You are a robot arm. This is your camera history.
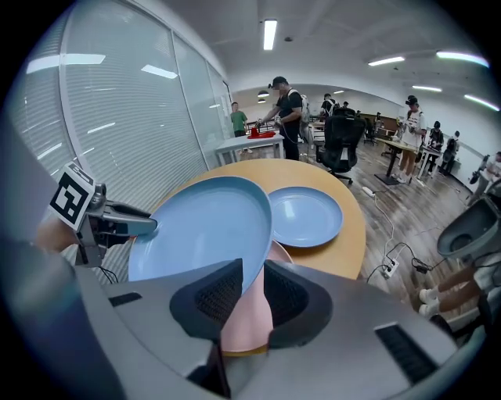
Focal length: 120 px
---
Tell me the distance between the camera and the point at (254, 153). The point at (254, 153) sits about 4.009 m away.
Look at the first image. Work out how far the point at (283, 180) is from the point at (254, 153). 3.809 m
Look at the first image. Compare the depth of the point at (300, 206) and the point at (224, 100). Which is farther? The point at (224, 100) is further.
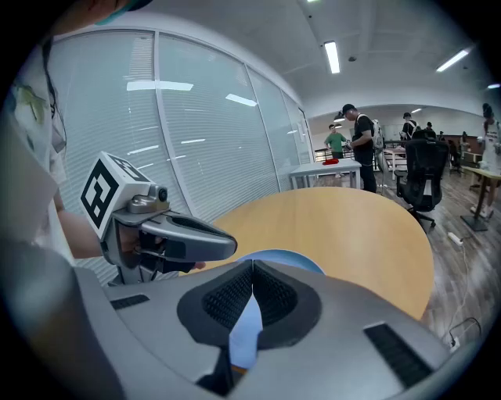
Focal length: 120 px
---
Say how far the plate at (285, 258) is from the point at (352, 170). My estimate is 1.657 m.
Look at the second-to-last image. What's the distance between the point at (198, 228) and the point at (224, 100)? They're about 3.524 m apart.
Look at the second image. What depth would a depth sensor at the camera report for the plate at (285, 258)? Around 0.289 m.
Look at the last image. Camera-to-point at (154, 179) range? Estimated at 0.524 m.
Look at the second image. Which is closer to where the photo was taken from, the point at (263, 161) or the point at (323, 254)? The point at (323, 254) is nearer.
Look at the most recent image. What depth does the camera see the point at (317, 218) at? Estimated at 0.456 m.
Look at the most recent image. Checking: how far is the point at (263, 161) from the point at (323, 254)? Close to 1.155 m.
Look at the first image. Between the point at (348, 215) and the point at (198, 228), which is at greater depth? I'd go with the point at (348, 215).
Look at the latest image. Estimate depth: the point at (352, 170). It's 1.242 m away.
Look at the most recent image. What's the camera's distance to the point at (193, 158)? 0.692 m or so.
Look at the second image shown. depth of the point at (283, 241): Around 0.387 m.
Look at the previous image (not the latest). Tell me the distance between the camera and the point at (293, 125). Approximately 1.668 m.
